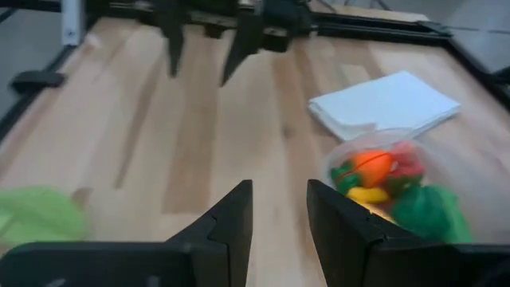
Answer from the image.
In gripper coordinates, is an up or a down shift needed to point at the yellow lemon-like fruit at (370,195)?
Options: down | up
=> down
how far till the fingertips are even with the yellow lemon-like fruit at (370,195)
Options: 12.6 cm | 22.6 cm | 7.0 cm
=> 12.6 cm
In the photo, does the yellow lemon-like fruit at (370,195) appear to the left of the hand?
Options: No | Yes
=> No
